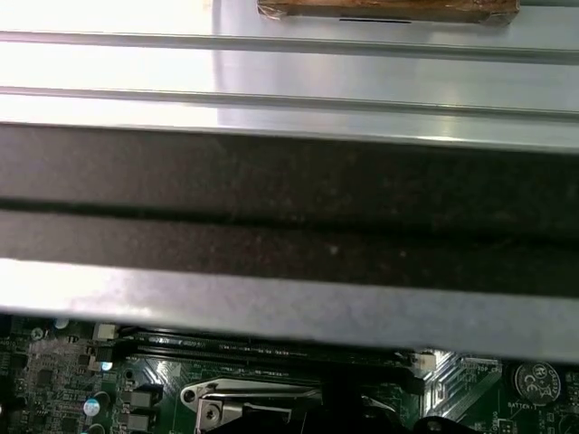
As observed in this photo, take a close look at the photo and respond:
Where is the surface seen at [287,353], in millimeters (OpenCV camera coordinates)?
(-1, 65, 176)

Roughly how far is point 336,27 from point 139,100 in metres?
0.125

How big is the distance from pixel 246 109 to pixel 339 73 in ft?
0.193

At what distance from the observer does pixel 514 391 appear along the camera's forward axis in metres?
0.168

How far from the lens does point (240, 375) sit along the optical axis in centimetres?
17.6

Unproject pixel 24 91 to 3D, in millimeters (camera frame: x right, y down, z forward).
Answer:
(-163, -81, 219)

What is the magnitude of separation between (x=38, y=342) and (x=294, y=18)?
0.228 meters

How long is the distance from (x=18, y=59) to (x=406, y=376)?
28.6 cm

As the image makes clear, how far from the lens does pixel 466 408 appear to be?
0.552ft

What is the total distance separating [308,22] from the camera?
21.0cm

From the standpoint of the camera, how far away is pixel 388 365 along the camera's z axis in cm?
17.3

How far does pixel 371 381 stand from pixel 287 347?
44mm

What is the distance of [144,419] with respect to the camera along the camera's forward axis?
0.171 metres

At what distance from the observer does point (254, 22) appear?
21.1 cm

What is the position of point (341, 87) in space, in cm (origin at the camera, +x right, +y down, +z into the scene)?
(3.0, -7.9, 21.0)

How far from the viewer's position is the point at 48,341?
183mm

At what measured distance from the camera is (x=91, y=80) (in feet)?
0.705

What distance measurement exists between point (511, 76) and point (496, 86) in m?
0.011
